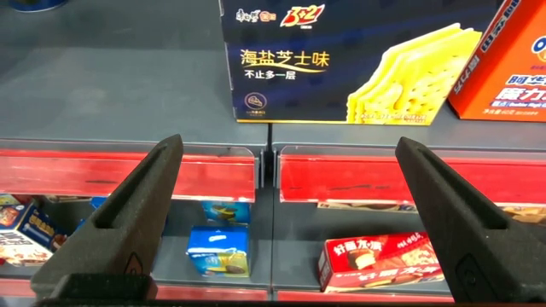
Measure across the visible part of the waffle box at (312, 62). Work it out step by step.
True size: about 15.7 cm
Opposite edges: (228, 62), (466, 62)
Size in the image = 466 - 228 = 238 px
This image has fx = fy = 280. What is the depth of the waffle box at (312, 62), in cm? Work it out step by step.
Depth = focal length * true size / size in the image = 280 * 15.7 / 238 = 18.5 cm
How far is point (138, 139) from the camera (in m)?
0.220
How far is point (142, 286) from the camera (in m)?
0.061
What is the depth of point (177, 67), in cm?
27.5
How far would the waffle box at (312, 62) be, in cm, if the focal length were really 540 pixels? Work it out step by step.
Depth = focal length * true size / size in the image = 540 * 15.7 / 238 = 35.6 cm
